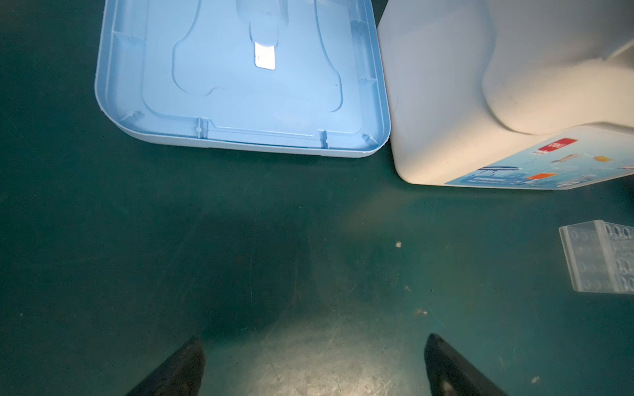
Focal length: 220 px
Question: Looking down the gripper's axis, how far ahead of the tips is the light blue lid?
Answer: 0.160 meters

Question: Gripper-to-light blue lid alignment offset, please.
Answer: Left: 0.062 meters, then up: 0.091 meters

